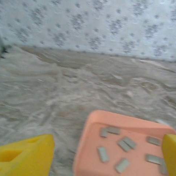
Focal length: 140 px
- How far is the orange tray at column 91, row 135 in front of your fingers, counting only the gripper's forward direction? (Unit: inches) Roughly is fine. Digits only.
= 6
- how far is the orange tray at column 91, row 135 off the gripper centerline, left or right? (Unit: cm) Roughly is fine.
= 3 left
